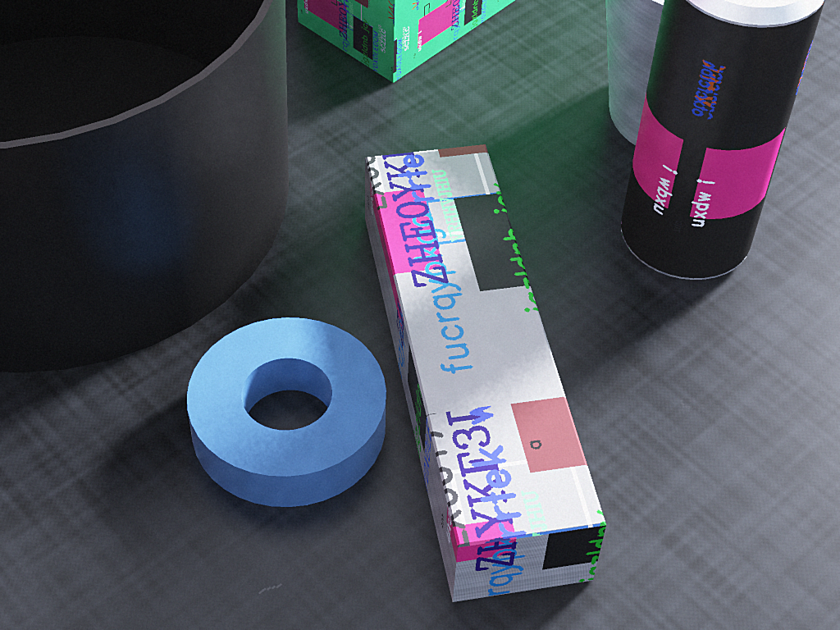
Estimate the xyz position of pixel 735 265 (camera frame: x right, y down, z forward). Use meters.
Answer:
(0.125, -0.020, 0.572)

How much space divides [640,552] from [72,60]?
0.34 m

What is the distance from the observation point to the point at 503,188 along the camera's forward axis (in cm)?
60.5

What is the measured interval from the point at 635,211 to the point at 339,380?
13.9 centimetres

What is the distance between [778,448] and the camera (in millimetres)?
523

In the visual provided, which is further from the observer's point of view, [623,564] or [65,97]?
[65,97]

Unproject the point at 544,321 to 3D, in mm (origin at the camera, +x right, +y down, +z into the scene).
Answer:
(48, 2, 559)

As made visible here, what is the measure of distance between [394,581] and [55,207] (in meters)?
0.17

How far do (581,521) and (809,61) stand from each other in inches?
11.98

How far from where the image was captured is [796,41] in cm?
48.5

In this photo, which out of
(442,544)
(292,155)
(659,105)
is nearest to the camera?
(442,544)

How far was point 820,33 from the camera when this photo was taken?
0.68m

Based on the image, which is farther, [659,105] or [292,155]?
[292,155]

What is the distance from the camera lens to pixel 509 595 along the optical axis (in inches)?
18.92

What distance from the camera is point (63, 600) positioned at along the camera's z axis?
0.47m

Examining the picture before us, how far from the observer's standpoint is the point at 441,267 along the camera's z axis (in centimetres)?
52.6

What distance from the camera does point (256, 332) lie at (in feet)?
1.73

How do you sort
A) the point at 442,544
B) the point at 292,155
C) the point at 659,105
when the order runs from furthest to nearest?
the point at 292,155 > the point at 659,105 > the point at 442,544

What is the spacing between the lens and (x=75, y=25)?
0.65 m

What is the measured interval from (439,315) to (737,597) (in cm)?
14.0

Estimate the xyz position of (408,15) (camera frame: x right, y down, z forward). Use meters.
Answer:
(-0.005, -0.130, 0.625)

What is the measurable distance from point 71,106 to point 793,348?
32.0 centimetres

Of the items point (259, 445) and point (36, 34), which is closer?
point (259, 445)
